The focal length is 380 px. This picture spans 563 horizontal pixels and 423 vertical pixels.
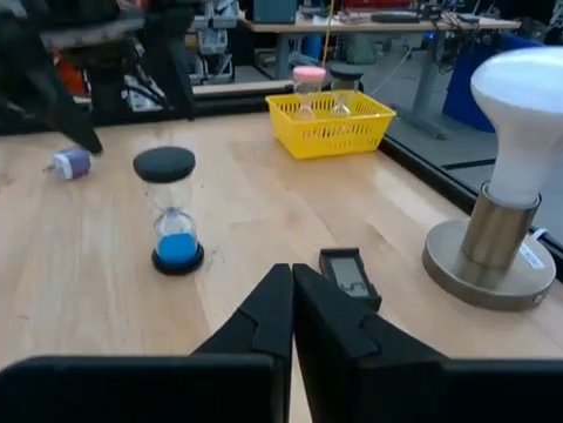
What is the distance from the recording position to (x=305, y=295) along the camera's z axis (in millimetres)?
85

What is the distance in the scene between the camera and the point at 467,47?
2866 mm

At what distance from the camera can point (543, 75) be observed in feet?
0.768

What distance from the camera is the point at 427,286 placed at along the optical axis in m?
0.329

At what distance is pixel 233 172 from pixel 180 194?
0.646 ft

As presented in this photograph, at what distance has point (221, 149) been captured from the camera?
53.0cm

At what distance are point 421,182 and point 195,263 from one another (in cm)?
30.4

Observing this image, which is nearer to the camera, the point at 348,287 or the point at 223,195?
the point at 348,287

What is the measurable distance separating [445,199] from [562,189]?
2283 millimetres

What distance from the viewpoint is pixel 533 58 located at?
248 mm

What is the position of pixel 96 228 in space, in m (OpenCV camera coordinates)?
(-0.183, 0.017, 0.363)

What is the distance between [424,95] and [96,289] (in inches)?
120.91

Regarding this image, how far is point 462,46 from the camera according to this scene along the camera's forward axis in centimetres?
289.5

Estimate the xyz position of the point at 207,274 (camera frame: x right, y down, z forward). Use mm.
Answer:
(-64, 54, 322)

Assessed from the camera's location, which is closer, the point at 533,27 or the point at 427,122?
the point at 427,122

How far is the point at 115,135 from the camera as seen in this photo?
55.4cm

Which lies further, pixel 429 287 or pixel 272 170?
pixel 272 170
